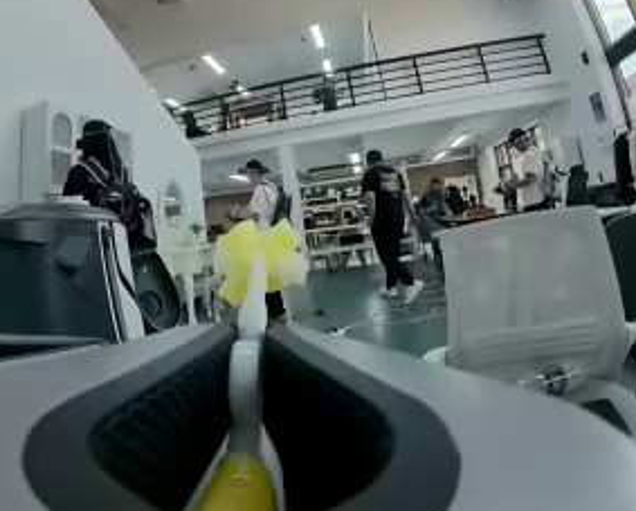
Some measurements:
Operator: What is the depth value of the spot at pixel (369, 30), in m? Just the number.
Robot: 5.26
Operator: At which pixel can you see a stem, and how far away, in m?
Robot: (243, 365), 0.11m
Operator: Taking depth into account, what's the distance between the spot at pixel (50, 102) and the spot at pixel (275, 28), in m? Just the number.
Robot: 4.86
